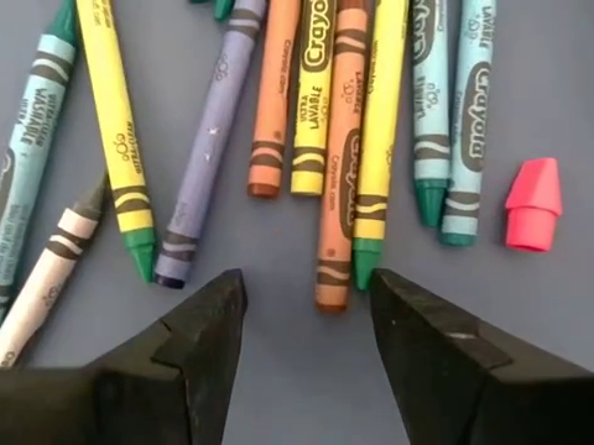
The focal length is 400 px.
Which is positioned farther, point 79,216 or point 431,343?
point 79,216

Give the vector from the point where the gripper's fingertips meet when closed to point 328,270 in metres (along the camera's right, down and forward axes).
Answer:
(0.004, -0.005, -0.003)

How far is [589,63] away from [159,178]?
0.407 feet

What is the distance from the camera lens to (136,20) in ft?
0.352

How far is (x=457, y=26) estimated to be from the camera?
4.42 inches

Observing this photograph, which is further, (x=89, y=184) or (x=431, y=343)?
(x=89, y=184)

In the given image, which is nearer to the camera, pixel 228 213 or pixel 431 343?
pixel 431 343

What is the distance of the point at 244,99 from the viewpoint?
11.0cm

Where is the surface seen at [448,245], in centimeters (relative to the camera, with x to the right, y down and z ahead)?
(4.0, 0.6, 11.1)

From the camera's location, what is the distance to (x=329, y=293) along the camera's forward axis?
10.6 centimetres

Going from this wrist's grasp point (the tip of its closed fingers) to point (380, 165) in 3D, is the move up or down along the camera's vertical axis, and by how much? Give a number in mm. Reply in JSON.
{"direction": "up", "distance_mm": 33}

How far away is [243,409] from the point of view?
10.9 centimetres

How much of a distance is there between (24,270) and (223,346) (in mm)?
66

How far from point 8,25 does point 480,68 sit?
0.419 feet

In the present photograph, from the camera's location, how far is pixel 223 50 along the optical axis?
108mm

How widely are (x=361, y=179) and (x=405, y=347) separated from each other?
0.043m

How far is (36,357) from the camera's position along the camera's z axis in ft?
0.345

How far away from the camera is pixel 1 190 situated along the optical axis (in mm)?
100

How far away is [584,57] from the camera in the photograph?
0.117 meters

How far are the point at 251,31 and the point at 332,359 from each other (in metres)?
0.092

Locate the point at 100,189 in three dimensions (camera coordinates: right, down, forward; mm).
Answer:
(-52, -9, 104)

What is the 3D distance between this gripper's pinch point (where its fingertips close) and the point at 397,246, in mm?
26

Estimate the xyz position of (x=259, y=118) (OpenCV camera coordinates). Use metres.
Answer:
(-0.010, -0.027, 0.106)

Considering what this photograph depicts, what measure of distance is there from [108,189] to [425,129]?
8.6 centimetres

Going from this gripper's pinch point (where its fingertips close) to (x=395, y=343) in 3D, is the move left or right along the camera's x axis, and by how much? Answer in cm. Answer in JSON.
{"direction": "right", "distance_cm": 1.8}
